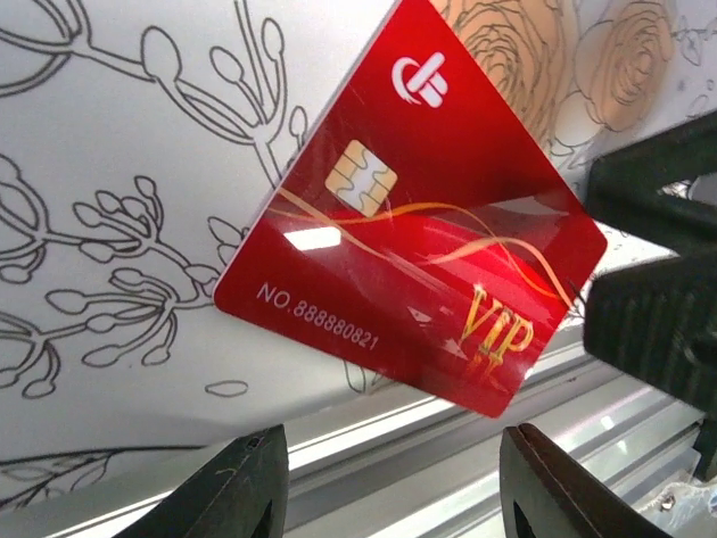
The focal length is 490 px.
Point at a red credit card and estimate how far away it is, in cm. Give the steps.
Location: (414, 226)
Edges: (351, 362), (512, 110)
Apparent size = √((512 − 351)² + (362 − 110)²) = 299 px
Real size ≈ 5.4 cm
Distance from the camera = focal length × real size ÷ apparent size = 490 × 5.4 ÷ 299 = 8.8 cm
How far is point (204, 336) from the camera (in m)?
0.072
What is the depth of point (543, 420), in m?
0.146
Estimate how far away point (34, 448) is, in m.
0.064
